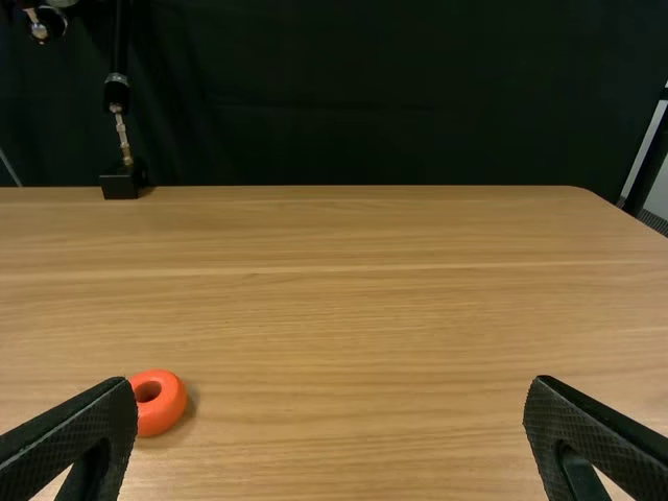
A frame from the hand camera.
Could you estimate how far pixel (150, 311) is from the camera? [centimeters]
35.6 cm
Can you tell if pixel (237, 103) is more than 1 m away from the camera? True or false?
false
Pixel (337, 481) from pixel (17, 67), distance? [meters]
0.722 m
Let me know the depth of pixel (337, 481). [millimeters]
230 mm
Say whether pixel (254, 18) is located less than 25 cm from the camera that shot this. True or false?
false
